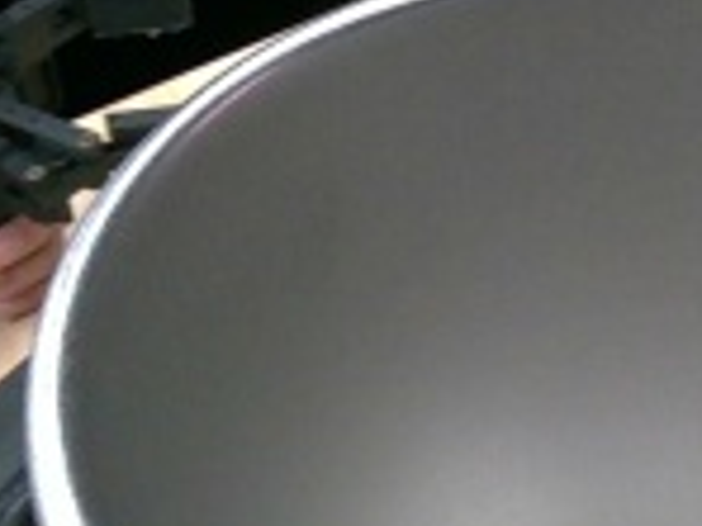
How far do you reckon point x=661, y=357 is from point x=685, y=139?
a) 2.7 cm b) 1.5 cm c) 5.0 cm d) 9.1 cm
a)
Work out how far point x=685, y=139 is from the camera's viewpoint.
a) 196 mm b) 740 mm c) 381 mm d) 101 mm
d)
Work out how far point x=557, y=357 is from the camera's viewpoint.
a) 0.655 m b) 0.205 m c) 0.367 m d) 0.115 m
d)
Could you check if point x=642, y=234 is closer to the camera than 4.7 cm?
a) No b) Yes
a)
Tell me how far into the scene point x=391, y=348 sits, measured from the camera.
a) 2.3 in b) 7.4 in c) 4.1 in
c)
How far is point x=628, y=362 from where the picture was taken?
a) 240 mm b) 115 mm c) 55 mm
b)
